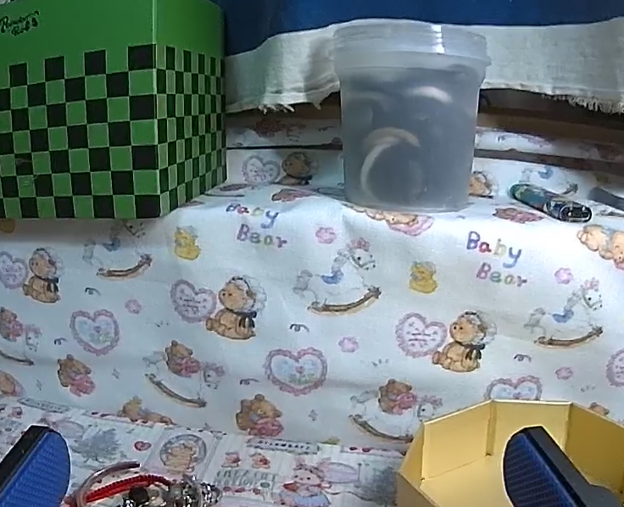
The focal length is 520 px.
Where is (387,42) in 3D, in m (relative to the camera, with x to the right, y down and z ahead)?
(0.041, -0.114, 0.263)

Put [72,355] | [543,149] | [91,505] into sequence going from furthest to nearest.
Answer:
[543,149], [72,355], [91,505]

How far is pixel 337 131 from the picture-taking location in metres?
0.38

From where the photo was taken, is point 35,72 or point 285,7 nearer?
point 35,72

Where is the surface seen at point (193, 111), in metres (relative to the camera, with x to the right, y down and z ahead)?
(-0.072, -0.088, 0.306)

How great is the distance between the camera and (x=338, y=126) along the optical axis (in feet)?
1.23

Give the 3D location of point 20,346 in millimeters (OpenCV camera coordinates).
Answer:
(-205, 64, 322)

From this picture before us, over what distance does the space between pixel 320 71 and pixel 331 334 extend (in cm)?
16.1

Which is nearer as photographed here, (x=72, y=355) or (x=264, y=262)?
(x=264, y=262)

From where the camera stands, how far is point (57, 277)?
0.30 meters

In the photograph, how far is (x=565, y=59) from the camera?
300 millimetres

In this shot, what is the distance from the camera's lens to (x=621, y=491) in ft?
0.72

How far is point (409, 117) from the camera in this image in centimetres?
27.4

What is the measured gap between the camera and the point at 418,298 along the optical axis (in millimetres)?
282

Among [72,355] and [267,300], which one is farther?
[72,355]

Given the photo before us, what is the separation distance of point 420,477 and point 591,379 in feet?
0.39

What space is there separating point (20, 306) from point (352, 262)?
0.734ft

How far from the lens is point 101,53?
0.24 metres

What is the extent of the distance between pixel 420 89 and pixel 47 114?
0.21 m

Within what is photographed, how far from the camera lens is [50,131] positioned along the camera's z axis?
25.8 centimetres

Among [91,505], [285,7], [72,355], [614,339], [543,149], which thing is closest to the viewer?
[91,505]

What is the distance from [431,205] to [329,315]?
0.09 m

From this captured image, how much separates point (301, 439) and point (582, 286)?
192mm
